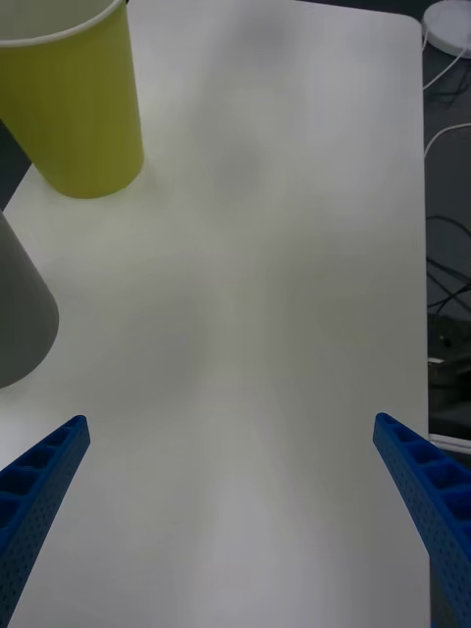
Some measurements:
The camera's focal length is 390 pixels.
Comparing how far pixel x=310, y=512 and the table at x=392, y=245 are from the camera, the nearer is pixel x=310, y=512.
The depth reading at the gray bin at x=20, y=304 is 37.8 cm.
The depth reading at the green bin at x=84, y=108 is 43.4 cm.
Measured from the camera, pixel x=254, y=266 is 52.1 cm away.
